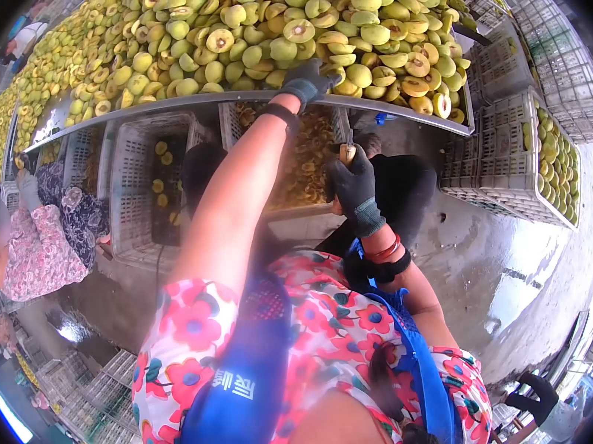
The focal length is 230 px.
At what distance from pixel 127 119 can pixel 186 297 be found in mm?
813

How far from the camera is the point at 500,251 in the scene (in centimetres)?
84.0

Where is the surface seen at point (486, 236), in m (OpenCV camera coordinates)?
(0.954, 0.066, 0.851)

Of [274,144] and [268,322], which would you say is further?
[274,144]

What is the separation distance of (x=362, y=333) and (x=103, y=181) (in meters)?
1.045

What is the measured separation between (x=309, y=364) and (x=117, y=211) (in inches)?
35.20

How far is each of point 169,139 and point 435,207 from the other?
1.206 m

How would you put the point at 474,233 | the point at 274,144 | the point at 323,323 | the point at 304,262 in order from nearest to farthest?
1. the point at 323,323
2. the point at 274,144
3. the point at 304,262
4. the point at 474,233

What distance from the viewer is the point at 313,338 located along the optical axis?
0.237 metres

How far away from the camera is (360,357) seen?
215mm

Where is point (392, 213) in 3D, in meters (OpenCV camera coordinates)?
(0.210, -0.019, 0.465)

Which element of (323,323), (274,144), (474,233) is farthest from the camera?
(474,233)

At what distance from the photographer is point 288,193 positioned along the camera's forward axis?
770 millimetres

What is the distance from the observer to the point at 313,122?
0.739 metres

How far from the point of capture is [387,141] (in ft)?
2.734

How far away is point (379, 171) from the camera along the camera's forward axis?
0.509m

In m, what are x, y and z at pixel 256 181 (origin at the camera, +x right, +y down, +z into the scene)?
(-0.053, -0.053, 0.298)

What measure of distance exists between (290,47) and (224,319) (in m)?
0.480

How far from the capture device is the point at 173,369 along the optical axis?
0.136 meters

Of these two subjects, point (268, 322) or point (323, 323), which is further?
point (323, 323)

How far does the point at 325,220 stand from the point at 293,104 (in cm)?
64.5

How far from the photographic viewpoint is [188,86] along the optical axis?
0.415 meters
